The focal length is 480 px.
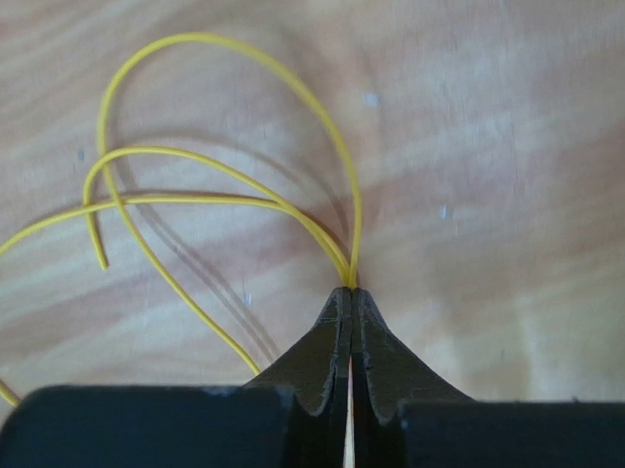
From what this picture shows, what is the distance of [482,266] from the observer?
14.8 cm

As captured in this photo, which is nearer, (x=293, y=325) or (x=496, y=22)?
(x=496, y=22)

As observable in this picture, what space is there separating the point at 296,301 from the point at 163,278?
43 millimetres

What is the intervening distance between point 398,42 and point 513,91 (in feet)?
0.11

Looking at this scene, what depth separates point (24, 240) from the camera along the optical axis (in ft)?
0.51

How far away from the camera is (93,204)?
14.8 cm

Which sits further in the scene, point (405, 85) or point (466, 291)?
point (466, 291)

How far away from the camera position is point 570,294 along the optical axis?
0.15 meters

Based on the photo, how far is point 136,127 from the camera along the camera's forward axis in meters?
0.14

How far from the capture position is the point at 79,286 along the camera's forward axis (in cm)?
15.9

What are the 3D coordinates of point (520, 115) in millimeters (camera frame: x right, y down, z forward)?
(59, -33, 129)

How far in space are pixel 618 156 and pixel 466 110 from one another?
4.8 centimetres

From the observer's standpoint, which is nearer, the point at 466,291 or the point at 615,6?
the point at 615,6

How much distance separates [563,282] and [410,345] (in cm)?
5.5

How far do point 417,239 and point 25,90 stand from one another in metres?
0.12

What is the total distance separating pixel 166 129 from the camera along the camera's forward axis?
138 millimetres

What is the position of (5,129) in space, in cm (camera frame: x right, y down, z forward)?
(-8.6, -2.9, 14.1)

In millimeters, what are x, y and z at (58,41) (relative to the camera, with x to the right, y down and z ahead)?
(-66, -50, 131)

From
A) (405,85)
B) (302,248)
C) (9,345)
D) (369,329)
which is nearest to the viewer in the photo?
(369,329)

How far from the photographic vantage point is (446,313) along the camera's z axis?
6.09 inches

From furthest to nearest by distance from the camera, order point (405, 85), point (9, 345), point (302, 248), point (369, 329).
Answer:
point (9, 345) → point (302, 248) → point (405, 85) → point (369, 329)

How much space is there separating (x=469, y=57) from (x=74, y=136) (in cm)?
11.2

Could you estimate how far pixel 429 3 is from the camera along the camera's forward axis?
120 millimetres
